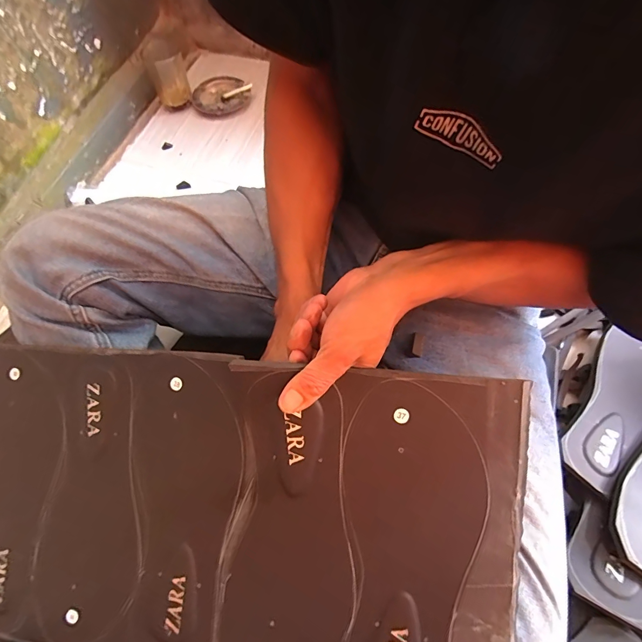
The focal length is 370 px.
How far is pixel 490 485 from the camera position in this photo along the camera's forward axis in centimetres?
25.7

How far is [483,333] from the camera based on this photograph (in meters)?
0.376

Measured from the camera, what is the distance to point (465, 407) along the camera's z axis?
257 millimetres

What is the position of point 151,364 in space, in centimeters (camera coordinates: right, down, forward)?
(-14.1, 3.6, 31.0)

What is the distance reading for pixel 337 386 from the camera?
0.884ft

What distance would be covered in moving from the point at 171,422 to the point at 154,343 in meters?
0.118

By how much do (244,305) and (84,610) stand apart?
0.303 meters

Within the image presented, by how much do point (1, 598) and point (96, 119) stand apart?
741 mm

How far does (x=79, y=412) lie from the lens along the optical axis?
325mm

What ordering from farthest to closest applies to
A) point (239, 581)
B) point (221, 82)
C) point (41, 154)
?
point (221, 82)
point (41, 154)
point (239, 581)

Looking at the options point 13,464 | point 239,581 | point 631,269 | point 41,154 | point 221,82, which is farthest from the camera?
point 221,82

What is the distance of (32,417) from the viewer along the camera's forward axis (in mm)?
337

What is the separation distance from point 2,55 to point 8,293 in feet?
1.438

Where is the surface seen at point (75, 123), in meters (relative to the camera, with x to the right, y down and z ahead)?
(-0.438, -0.353, 0.664)

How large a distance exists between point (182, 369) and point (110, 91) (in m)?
0.694

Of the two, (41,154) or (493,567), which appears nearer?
(493,567)

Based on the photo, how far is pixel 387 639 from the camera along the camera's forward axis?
0.269 metres

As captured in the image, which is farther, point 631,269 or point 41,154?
point 41,154

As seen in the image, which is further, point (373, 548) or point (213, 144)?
point (213, 144)

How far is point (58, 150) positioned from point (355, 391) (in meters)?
0.696

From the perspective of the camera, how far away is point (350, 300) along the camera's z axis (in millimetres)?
263

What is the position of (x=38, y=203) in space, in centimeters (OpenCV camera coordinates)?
(-44.7, -18.7, 58.9)

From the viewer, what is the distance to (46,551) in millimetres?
325
